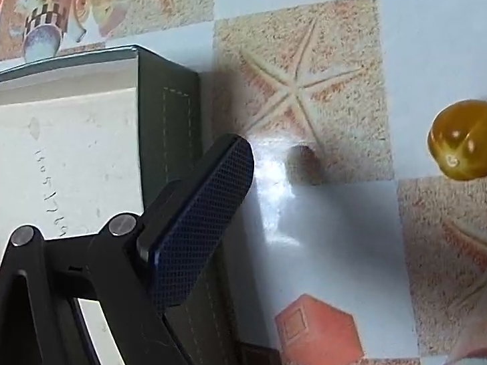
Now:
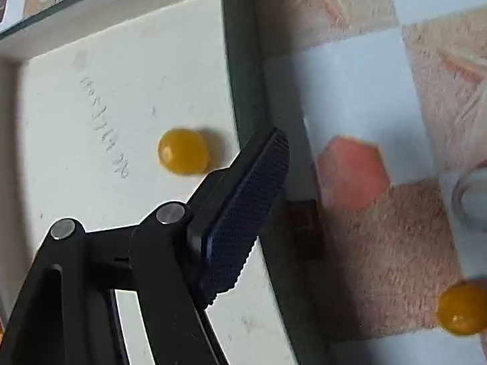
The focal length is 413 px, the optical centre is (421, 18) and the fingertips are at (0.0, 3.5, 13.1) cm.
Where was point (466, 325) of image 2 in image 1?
out of view
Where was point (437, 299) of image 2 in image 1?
out of view
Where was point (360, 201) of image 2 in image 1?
out of view
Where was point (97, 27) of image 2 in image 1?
[48, 95]
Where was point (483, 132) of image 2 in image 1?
[482, 320]
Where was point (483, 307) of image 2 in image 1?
out of view
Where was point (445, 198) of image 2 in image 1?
out of view
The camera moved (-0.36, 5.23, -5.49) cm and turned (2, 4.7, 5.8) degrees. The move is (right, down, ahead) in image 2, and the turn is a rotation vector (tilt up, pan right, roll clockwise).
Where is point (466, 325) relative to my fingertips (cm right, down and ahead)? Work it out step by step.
Match in image 1: out of view, so can't triangulate
Depth by eye ≈ 11.6 cm
Right of the camera ≈ 1.6 cm
Down from the camera ≈ 10.8 cm
Offset = (right, down, depth) − fingertips = (1.6, 10.8, 11.6) − (0.0, 3.5, 13.1) = (1.6, 7.3, -1.5) cm
Would the fingertips close on that exact spot? no
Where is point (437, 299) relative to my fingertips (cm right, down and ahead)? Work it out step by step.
Match in image 1: out of view, so can't triangulate
Depth by eye ≈ 13.4 cm
Right of the camera ≈ 0.6 cm
Down from the camera ≈ 10.9 cm
Offset = (right, down, depth) − fingertips = (0.6, 10.9, 13.4) − (0.0, 3.5, 13.1) = (0.6, 7.4, 0.3) cm
Would the fingertips close on that exact spot? no
